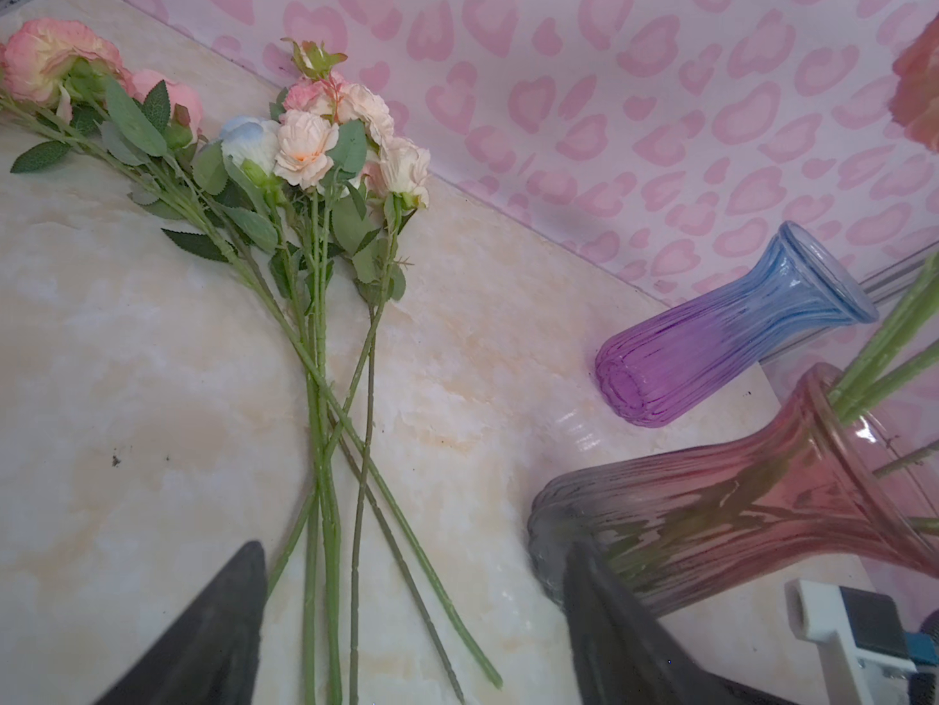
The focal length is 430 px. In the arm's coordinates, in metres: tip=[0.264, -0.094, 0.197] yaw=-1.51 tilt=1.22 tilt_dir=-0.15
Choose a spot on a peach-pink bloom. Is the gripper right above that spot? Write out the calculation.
Peach-pink bloom: pixel (147, 77)
Spot straight below the gripper: (227, 649)
Offset right in the picture: about -0.158 m
Offset up in the picture: about 0.338 m
Picture right, in the arm's axes = (cos(yaw), sin(yaw)) = (cos(-1.51), sin(-1.51)) = (0.061, -0.998)
Picture up, in the arm's axes = (-sin(yaw), cos(yaw)) = (0.998, 0.061)
Move = offset right * picture right + offset up * picture up = -0.158 * (0.061, -0.998) + 0.338 * (0.998, 0.061) = (0.328, 0.178) m
New position = tip + move = (0.264, -0.094) + (0.328, 0.178) = (0.592, 0.084) m
Distance to move = sqrt(0.328^2 + 0.178^2) = 0.373 m
Lined up (within 0.02 m)? 0.373 >= 0.02, so no
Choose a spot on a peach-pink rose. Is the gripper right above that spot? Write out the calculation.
Peach-pink rose: pixel (49, 43)
Spot straight below the gripper: (227, 649)
Offset right in the picture: about -0.210 m
Offset up in the picture: about 0.309 m
Picture right, in the arm's axes = (cos(yaw), sin(yaw)) = (cos(-1.51), sin(-1.51)) = (0.061, -0.998)
Picture up, in the arm's axes = (-sin(yaw), cos(yaw)) = (0.998, 0.061)
Move = offset right * picture right + offset up * picture up = -0.210 * (0.061, -0.998) + 0.309 * (0.998, 0.061) = (0.296, 0.228) m
New position = tip + move = (0.264, -0.094) + (0.296, 0.228) = (0.560, 0.134) m
Distance to move = sqrt(0.296^2 + 0.228^2) = 0.374 m
Lined up (within 0.02 m)? 0.374 >= 0.02, so no
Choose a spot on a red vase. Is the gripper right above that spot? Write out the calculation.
Red vase: pixel (698, 519)
Spot straight below the gripper: (227, 649)
Offset right in the picture: about 0.224 m
Offset up in the picture: about 0.055 m
Picture right, in the arm's axes = (cos(yaw), sin(yaw)) = (cos(-1.51), sin(-1.51)) = (0.061, -0.998)
Picture up, in the arm's axes = (-sin(yaw), cos(yaw)) = (0.998, 0.061)
Move = offset right * picture right + offset up * picture up = 0.224 * (0.061, -0.998) + 0.055 * (0.998, 0.061) = (0.069, -0.220) m
New position = tip + move = (0.264, -0.094) + (0.069, -0.220) = (0.333, -0.314) m
Distance to move = sqrt(0.069^2 + (-0.220)^2) = 0.231 m
Lined up (within 0.02 m)? 0.231 >= 0.02, so no
